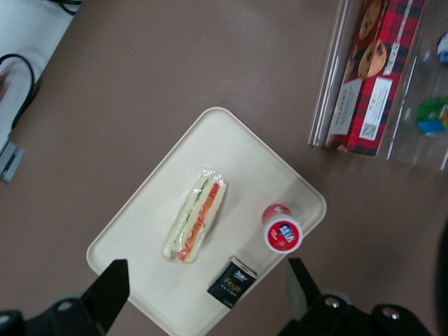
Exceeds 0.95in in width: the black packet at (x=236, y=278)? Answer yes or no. yes
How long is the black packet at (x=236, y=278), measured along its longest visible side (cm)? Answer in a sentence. The actual length of the black packet at (x=236, y=278) is close to 7.4cm.
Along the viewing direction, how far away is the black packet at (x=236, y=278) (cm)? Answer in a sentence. The z-distance from the camera to the black packet at (x=236, y=278) is 45.3cm.
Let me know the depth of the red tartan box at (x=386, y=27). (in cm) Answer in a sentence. Looking through the camera, the red tartan box at (x=386, y=27) is about 31.0cm away.
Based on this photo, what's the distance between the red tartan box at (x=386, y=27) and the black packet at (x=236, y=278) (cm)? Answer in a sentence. The vector from the red tartan box at (x=386, y=27) to the black packet at (x=236, y=278) has a length of 41.3cm.
